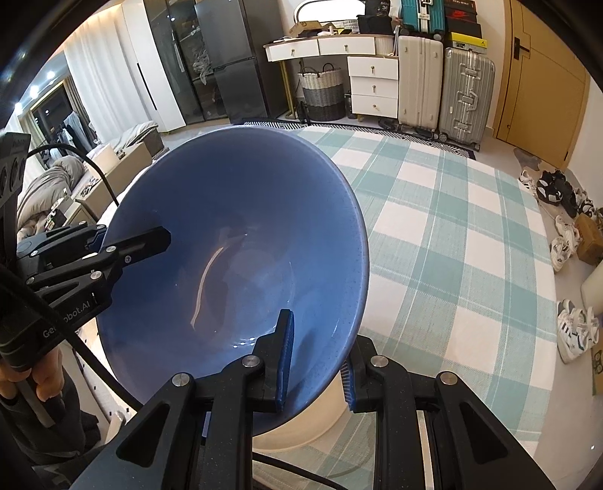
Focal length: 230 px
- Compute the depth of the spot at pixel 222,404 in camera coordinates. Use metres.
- About 0.055 metres from the camera.
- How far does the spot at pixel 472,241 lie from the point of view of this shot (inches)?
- About 12.7 inches from the camera.
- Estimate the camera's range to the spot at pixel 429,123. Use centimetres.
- It's about 135.9 centimetres away.
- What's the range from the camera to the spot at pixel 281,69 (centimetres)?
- The depth is 158.8 centimetres.
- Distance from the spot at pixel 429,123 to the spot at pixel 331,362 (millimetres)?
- It comes to 1883 millimetres.
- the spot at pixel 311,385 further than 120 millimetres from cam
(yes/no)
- No
